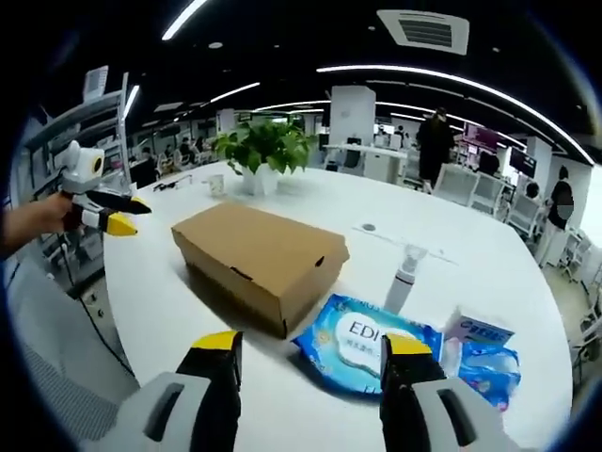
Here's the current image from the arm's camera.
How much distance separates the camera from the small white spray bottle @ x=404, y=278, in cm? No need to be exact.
Estimated at 23cm.

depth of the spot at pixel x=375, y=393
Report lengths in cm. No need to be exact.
Close to 16cm.

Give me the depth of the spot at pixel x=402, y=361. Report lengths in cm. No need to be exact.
It's about 7cm away.

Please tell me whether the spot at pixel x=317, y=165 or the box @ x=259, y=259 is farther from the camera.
The spot at pixel x=317, y=165 is deeper.

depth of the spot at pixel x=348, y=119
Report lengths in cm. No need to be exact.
470cm, roughly.

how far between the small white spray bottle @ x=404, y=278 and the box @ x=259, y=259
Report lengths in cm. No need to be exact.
Around 19cm, point to point.

